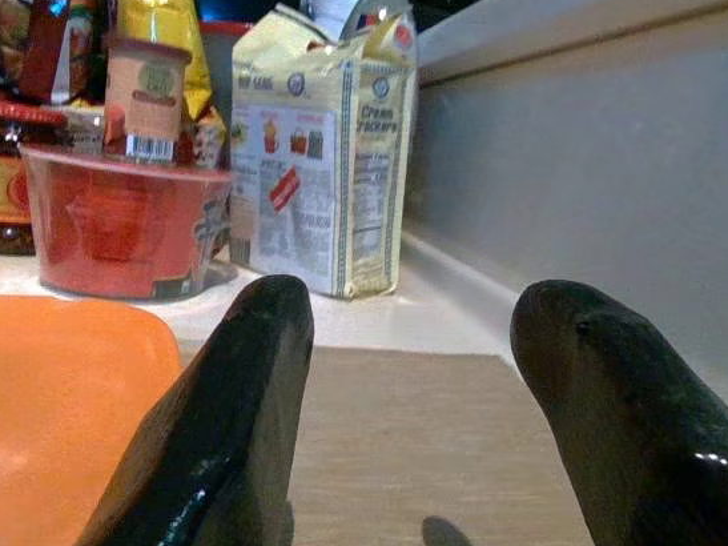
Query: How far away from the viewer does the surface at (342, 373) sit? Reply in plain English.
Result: The range from the camera to the surface at (342, 373) is 11 inches.
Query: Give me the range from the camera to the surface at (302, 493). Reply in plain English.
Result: Measured from the camera, the surface at (302, 493) is 7 inches away.
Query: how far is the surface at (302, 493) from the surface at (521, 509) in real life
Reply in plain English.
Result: The 3D distance between the surface at (521, 509) and the surface at (302, 493) comes to 3 inches.
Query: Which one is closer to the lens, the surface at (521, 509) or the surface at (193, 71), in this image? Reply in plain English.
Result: Out of the surface at (521, 509) and the surface at (193, 71), closest to the camera is the surface at (521, 509).
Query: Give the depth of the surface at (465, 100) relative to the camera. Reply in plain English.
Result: From where the picture was taken, the surface at (465, 100) is about 18 inches away.
